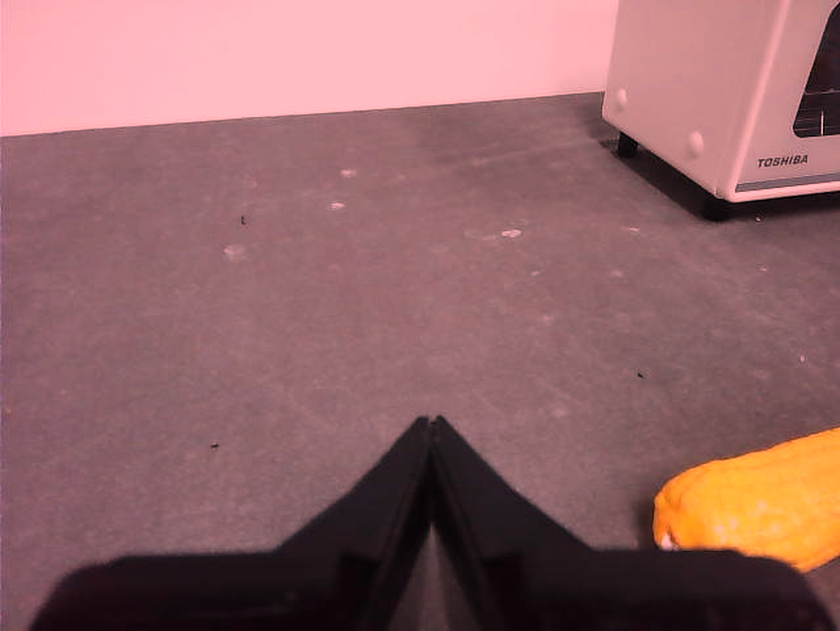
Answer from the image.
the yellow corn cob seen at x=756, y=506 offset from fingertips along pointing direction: 6.1 centimeters
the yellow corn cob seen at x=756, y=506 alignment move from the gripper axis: 10.9 centimeters to the right / 5.9 centimeters down
